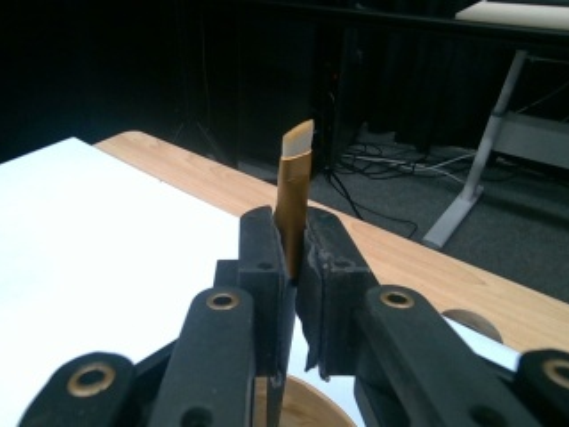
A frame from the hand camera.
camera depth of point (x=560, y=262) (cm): 140.6
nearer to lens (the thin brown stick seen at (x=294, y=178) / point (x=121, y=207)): thin brown stick seen at (x=294, y=178)
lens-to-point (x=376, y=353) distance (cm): 6.6
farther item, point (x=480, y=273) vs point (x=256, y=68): point (x=256, y=68)
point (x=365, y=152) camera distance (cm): 197.6
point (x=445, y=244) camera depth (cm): 144.3
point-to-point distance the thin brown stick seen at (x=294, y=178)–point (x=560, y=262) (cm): 162.6
